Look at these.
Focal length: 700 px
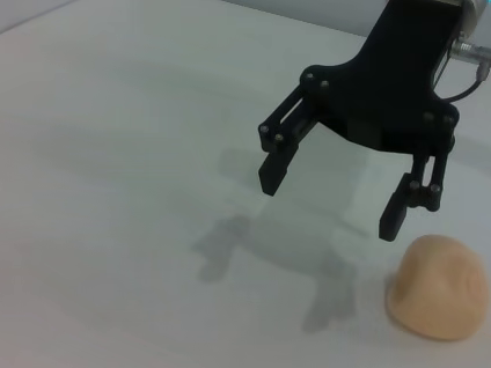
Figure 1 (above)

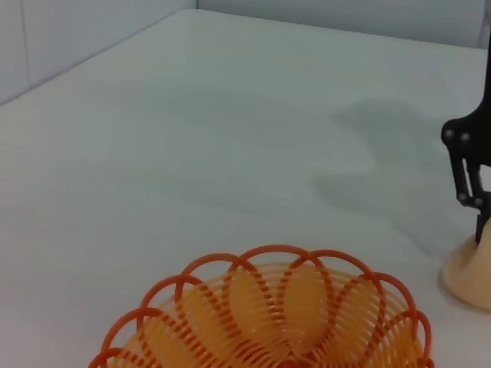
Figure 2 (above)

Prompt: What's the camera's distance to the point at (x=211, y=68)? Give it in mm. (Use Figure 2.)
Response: 770 millimeters.

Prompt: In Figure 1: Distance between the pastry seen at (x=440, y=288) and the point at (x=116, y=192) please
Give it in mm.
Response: 217 millimeters.

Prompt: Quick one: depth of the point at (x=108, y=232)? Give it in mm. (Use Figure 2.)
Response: 472 millimeters.

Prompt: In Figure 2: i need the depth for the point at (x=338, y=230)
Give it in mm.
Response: 492 millimeters.

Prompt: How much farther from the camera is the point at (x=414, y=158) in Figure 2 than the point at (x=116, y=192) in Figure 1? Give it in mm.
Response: 126 millimeters.

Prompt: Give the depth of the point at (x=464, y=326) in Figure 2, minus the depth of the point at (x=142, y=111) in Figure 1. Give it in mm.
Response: -174 millimeters.

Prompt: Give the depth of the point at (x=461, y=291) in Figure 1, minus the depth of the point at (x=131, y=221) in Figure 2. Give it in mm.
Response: -91 millimeters.

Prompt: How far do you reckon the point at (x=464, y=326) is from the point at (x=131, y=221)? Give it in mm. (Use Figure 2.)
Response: 225 millimeters.

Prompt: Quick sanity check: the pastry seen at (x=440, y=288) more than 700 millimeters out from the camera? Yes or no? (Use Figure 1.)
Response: No.

